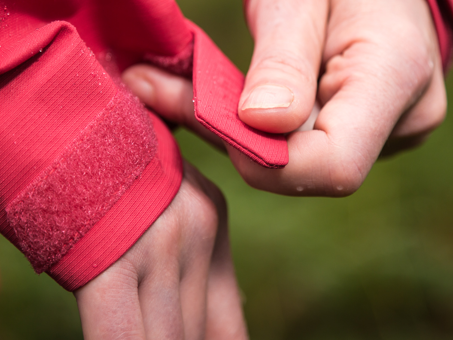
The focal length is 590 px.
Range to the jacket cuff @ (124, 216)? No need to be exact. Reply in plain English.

About 24 cm from the camera.

